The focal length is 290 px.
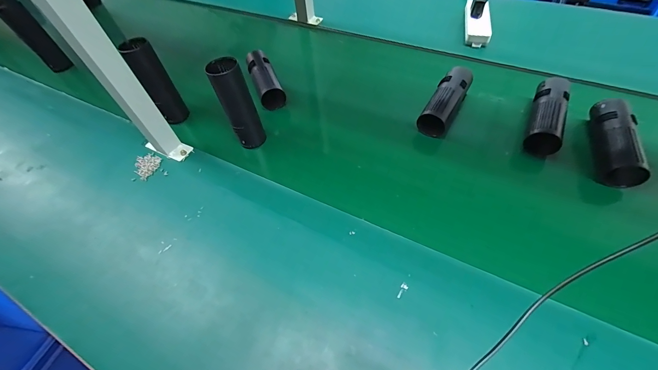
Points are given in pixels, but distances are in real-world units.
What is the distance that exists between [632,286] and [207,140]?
0.948 metres

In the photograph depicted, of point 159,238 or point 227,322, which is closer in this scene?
point 227,322

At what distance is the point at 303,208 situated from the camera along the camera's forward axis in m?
0.491

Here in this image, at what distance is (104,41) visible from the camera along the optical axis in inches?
16.03

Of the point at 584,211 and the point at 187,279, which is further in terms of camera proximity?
the point at 584,211

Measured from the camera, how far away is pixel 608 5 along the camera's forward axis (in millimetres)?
1307

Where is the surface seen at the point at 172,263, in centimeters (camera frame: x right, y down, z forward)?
(-23.3, 11.7, 43.6)

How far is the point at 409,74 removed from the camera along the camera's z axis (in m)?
0.763

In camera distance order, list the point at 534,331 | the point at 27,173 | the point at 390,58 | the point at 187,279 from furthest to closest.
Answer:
1. the point at 390,58
2. the point at 27,173
3. the point at 187,279
4. the point at 534,331

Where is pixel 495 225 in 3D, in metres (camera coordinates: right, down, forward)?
(0.323, 0.078, 0.569)

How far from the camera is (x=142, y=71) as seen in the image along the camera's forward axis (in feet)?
1.830

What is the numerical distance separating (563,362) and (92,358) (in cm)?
57.4

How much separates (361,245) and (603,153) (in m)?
0.442

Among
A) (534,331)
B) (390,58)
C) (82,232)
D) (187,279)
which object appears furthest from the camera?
(390,58)

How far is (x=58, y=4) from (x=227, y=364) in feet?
1.594

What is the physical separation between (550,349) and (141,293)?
0.533 metres

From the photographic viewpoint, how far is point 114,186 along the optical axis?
0.529 metres

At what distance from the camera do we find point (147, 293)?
40.8cm

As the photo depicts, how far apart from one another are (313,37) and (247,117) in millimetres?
469

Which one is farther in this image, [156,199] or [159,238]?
[156,199]

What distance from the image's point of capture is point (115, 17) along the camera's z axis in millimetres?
1248

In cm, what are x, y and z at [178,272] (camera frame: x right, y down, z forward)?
(-22.0, 12.7, 42.8)

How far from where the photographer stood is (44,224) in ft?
1.573
